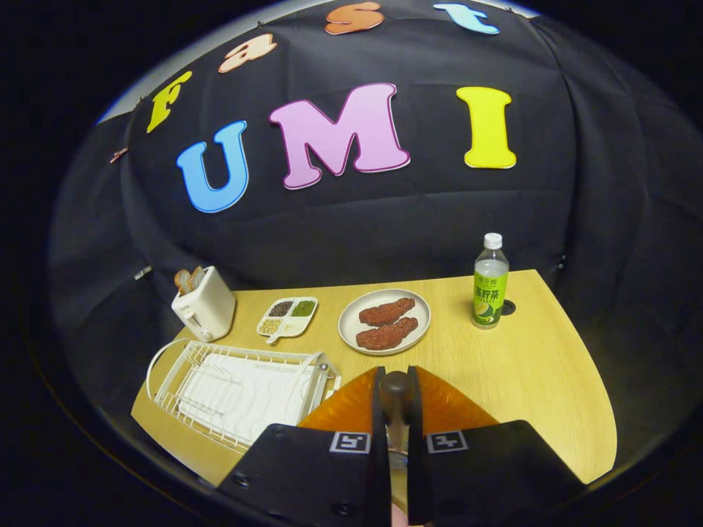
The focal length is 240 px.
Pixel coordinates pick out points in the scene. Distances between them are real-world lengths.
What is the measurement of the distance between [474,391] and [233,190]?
836 millimetres

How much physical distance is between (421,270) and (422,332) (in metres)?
0.33

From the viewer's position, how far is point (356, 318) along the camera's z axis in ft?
1.71

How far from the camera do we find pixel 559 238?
1.850ft

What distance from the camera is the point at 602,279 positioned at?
16.27 inches

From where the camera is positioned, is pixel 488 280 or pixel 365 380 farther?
pixel 488 280

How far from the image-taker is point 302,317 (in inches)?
22.33

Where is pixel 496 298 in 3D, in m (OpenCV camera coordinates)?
(0.243, 0.069, 0.347)

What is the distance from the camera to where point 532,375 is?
260 mm

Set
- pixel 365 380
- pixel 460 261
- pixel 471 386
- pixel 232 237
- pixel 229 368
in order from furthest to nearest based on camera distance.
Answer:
pixel 232 237 > pixel 460 261 > pixel 229 368 > pixel 471 386 > pixel 365 380

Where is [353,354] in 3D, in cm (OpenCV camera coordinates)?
(-0.3, 20.3, 43.9)

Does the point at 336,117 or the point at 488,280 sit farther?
the point at 336,117

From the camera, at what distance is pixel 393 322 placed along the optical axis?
0.47 m

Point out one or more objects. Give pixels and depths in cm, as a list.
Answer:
- small divided tray [289, 316]: 58.4 cm
- white toaster [204, 303]: 54.6 cm
- green-labelled bottle [490, 282]: 33.7 cm
- wooden table [525, 366]: 28.1 cm
- pale round plate [350, 330]: 49.1 cm

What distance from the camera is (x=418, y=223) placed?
2.054ft

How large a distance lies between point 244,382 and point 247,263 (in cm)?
48.6

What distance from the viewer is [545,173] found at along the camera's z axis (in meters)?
0.48

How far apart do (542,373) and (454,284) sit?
0.33 m
